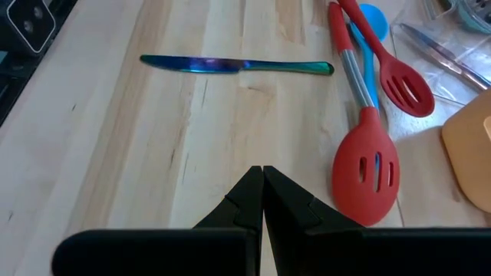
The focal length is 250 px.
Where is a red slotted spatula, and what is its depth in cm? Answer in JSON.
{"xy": [366, 170], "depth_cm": 22.2}
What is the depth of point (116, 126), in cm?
21.6
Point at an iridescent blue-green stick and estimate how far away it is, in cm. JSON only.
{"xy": [234, 66], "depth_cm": 28.2}
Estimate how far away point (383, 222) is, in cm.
24.3
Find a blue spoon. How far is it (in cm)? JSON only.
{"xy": [373, 17], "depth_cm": 37.1}
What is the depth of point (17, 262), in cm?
15.8
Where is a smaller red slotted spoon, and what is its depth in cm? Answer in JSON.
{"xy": [406, 86], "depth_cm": 31.4}
